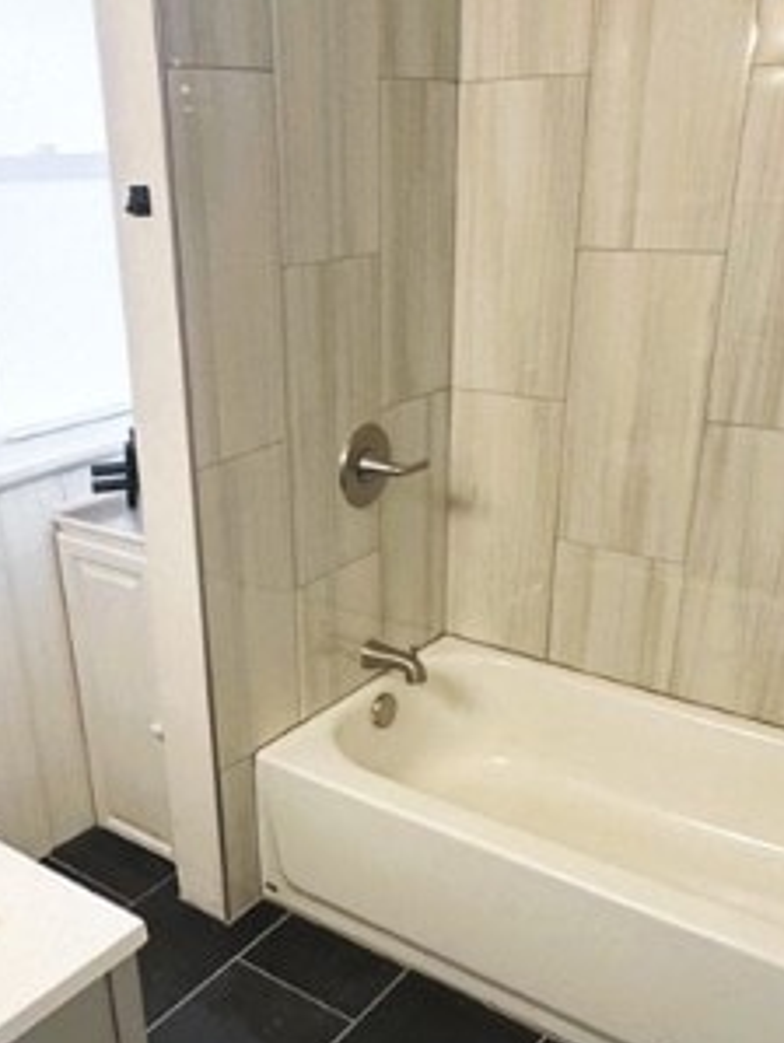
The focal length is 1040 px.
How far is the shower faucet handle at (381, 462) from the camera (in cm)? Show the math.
Opposite edges: (347, 506), (424, 459)
True size ≈ 19.6 cm
Size in pixels = sqrt((424 - 347)^2 + (506 - 459)^2) = 90 px
Distance from the camera = focal length * true size / size in pixels = 1040 * 19.6 / 90 = 226.5 cm
